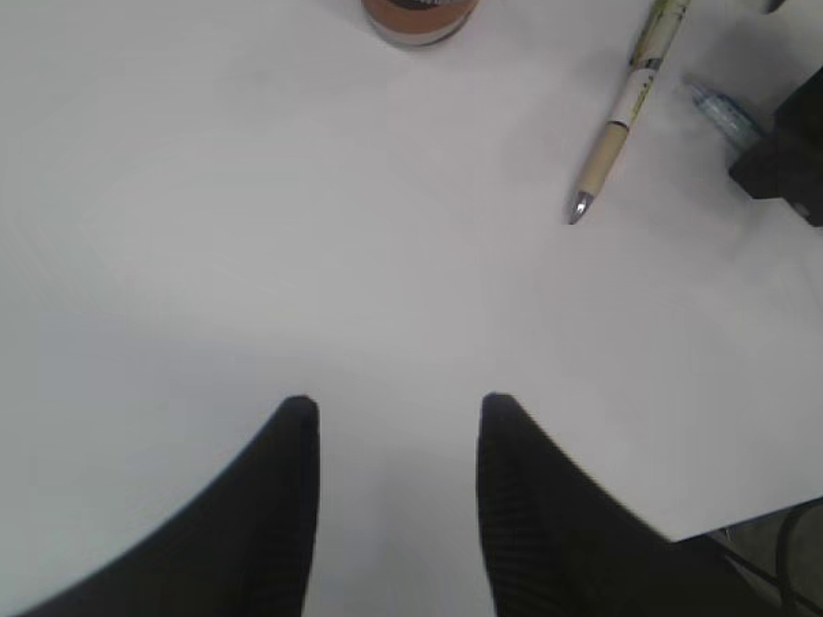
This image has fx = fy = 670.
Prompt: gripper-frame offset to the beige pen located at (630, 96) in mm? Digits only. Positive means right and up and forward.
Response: [+118, +31, +247]

